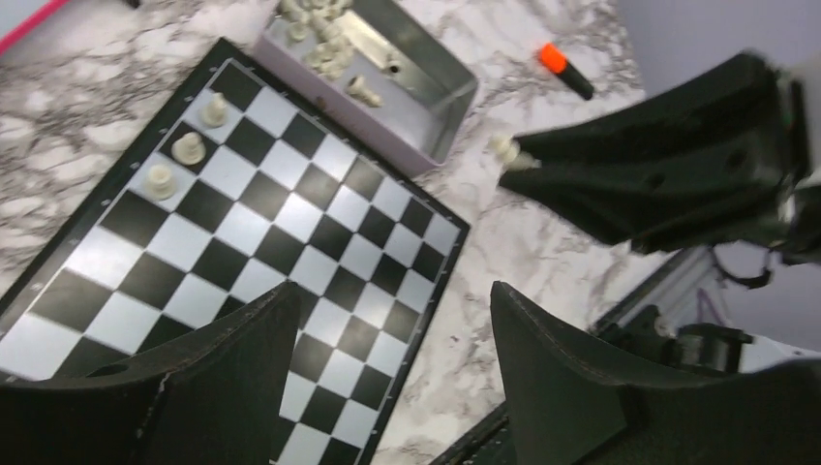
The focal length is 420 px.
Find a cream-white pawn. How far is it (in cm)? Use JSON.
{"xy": [186, 147], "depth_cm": 29.1}
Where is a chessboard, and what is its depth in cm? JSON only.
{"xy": [258, 207], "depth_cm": 33.0}
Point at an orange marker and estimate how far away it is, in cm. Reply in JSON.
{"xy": [554, 60], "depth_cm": 55.0}
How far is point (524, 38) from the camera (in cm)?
54.3
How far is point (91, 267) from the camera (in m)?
0.27
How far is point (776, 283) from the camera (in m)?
0.67
